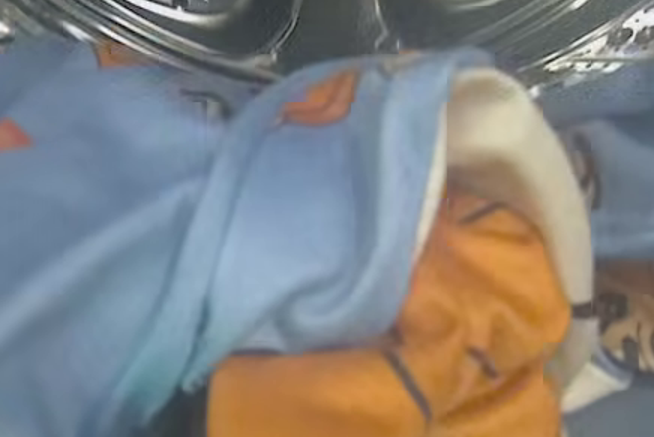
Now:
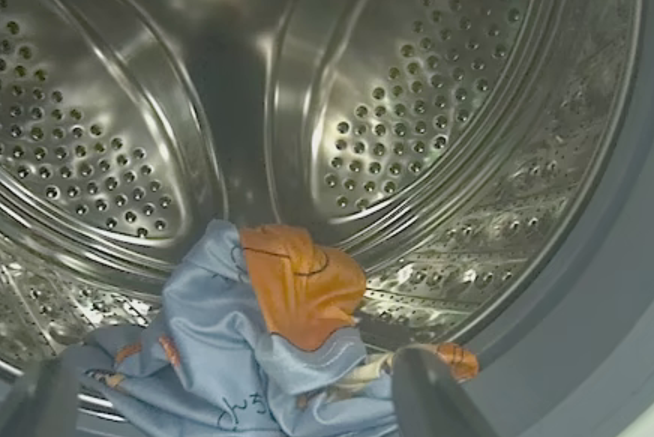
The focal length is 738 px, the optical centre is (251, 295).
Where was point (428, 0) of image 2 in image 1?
out of view
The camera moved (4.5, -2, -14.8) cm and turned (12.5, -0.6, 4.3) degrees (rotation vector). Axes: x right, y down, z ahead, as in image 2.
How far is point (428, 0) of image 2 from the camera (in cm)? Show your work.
In image 1: out of view, so can't triangulate
Depth by eye ≈ 52.8 cm
